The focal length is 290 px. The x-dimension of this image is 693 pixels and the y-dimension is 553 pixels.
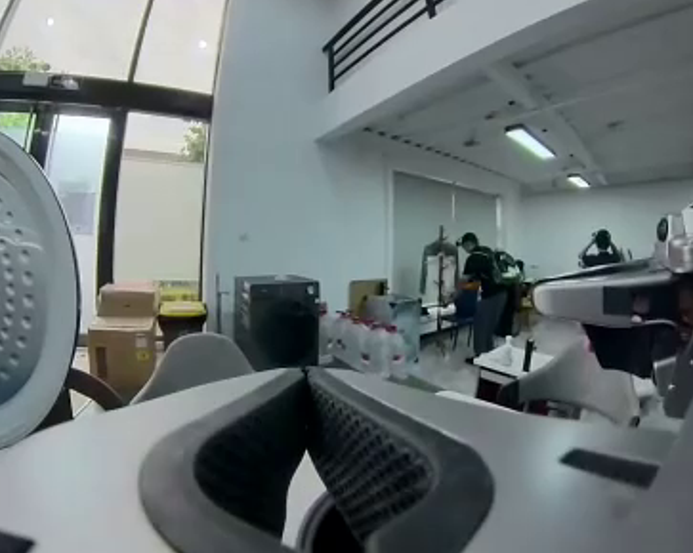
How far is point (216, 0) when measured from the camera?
2.689 m

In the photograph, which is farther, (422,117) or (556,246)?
(556,246)

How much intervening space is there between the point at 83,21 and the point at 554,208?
8625mm

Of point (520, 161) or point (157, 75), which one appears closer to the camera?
point (157, 75)

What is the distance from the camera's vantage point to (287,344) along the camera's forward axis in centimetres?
240.4

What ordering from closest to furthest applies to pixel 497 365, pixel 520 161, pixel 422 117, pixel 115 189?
pixel 497 365 < pixel 115 189 < pixel 422 117 < pixel 520 161

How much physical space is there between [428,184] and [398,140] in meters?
0.969

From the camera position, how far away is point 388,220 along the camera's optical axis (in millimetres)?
4292

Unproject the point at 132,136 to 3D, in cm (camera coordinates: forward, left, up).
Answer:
(246.5, 236.5, 151.6)

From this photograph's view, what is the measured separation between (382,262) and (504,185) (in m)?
4.157

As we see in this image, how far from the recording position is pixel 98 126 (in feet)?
7.285

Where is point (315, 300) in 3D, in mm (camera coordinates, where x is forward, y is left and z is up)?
(2519, 260, -210)

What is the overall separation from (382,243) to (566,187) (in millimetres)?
4379

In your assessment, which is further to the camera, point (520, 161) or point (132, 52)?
point (520, 161)

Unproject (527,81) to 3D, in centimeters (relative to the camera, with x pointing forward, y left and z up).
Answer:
(226.5, -184.1, 180.8)

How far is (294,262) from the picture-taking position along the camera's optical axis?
351.0 centimetres

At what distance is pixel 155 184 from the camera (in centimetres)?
270.1

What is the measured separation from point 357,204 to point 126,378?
3.367 m

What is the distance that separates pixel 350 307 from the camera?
13.185ft

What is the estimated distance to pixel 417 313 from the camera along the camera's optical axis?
388.4cm

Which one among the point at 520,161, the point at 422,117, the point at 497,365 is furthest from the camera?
the point at 520,161

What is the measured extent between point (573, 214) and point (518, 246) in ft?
4.711

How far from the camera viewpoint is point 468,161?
17.344 ft
